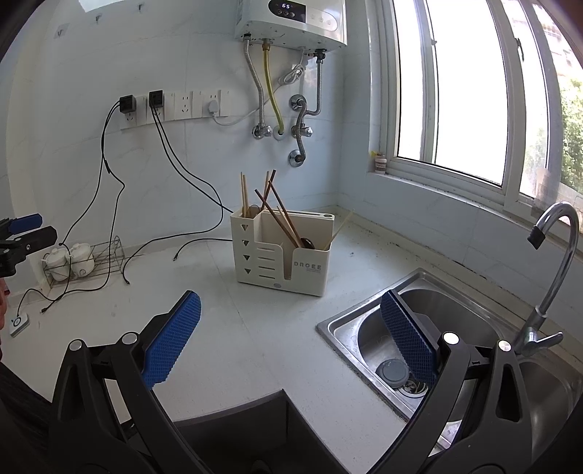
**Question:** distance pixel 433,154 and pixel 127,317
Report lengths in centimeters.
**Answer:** 100.7

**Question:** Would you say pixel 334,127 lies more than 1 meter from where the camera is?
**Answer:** No.

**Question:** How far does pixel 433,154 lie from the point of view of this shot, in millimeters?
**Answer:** 630

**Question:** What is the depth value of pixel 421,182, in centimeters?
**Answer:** 65.4

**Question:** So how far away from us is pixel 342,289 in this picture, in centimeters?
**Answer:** 50.6

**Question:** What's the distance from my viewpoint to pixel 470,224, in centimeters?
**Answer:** 47.1

